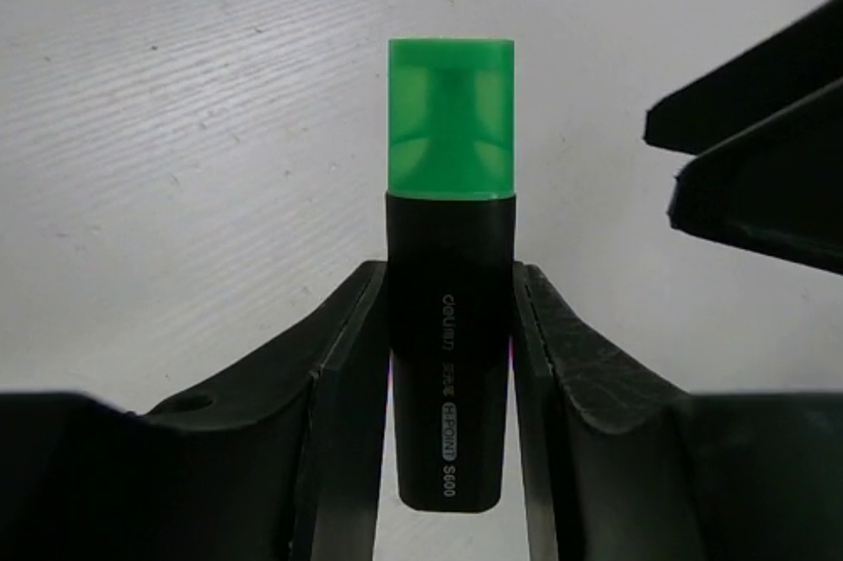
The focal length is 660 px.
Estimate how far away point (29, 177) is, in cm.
23.8
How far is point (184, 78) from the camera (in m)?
0.27
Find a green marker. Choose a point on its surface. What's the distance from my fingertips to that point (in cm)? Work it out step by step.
Where the fingertips would meet: at (452, 276), depth ≈ 14.9 cm
Green marker: at (449, 86), depth ≈ 12.9 cm
Forward = object depth - fingertip depth = 12.9 - 14.9 = -2.0 cm
Right of the fingertips ≈ 0.0 cm
Down from the fingertips ≈ -3.9 cm
Straight-line distance = sqrt(forward^2 + right^2 + down^2) = sqrt((-2.0)^2 + 0.0^2 + (-3.9)^2) = 4.4 cm
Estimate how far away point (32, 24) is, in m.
0.24
